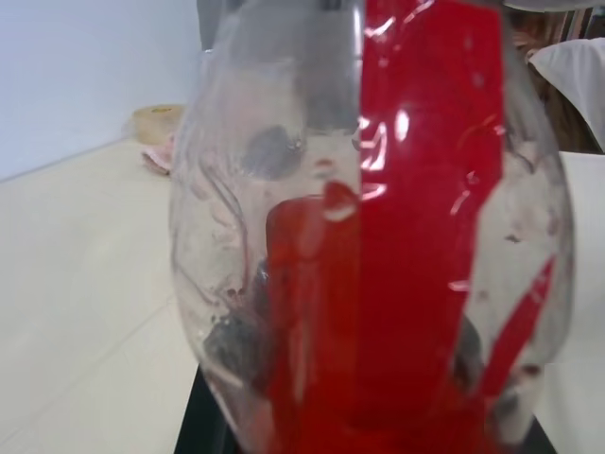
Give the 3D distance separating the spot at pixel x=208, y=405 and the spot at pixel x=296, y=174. I'd say 13.5 centimeters.
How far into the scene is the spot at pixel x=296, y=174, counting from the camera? The camera is 18.5 centimeters from the spot at pixel x=296, y=174.
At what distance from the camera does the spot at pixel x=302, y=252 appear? Maybe 11.8 centimeters.
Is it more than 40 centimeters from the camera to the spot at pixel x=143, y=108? Yes
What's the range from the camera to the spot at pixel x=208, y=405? Roughly 6.3 centimeters from the viewpoint.
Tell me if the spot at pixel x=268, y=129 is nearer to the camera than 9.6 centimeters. No
